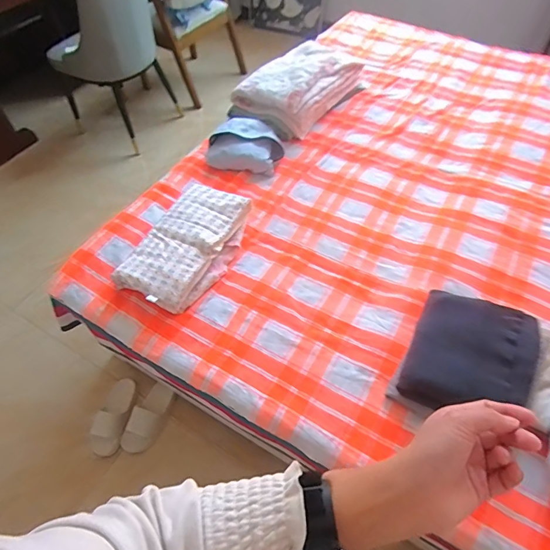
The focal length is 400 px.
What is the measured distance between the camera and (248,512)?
29.7cm

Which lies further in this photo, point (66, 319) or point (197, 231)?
point (66, 319)

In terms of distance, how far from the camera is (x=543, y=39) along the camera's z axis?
7.300ft

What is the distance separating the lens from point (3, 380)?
63.59 inches

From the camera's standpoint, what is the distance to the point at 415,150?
140.1cm

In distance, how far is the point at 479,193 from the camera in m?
1.25

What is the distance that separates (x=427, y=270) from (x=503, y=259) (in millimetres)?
201

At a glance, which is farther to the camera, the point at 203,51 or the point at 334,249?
the point at 203,51

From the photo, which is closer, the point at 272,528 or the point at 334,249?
the point at 272,528

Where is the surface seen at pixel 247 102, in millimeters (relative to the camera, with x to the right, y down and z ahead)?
(-105, -650, 1515)

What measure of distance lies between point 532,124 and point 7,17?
7.130 ft

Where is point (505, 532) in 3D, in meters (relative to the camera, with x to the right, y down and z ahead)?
(0.428, 0.477, 0.747)

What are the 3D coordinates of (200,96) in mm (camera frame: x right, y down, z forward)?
(-476, -1145, 2582)

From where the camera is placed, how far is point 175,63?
2328 mm

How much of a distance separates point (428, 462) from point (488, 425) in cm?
5.9

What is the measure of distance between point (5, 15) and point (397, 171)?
5.841ft

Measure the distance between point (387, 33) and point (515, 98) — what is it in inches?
28.14

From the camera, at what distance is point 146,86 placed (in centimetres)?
245.8

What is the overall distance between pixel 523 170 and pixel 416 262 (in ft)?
1.70

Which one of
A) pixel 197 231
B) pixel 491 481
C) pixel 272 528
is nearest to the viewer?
pixel 272 528

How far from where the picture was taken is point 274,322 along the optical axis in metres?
1.05

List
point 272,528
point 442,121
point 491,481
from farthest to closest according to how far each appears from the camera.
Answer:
point 442,121 → point 491,481 → point 272,528

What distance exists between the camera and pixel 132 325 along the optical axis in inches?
43.04
